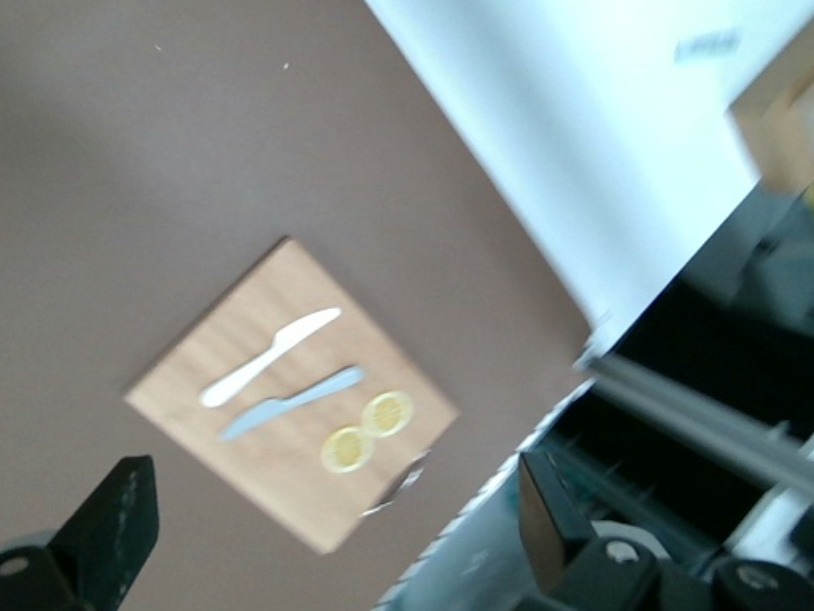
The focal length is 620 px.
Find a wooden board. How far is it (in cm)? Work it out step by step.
Location: (272, 463)
Edge pixels: (224, 479), (374, 321)
Size in the image = sqrt((374 - 224)^2 + (479 - 321)^2) = 218 px
True size: about 24.2 cm
Depth = focal length * true size / size in the image = 620 * 24.2 / 218 = 68.8 cm
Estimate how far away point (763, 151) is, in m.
0.90
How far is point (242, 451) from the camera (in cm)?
68.3
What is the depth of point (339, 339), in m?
0.71
